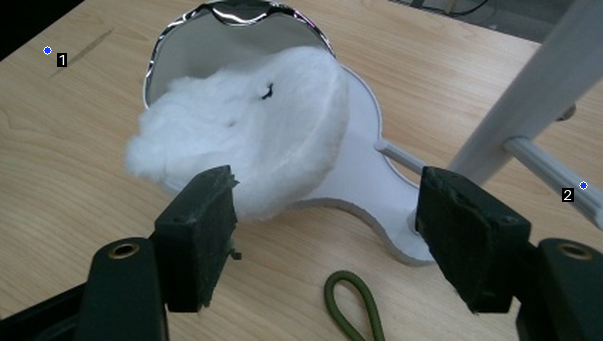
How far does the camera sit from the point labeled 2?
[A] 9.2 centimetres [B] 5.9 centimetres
A
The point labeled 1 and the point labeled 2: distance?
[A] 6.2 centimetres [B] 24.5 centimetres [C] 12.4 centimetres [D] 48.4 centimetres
D
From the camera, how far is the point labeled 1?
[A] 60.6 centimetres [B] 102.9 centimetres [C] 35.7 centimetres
C
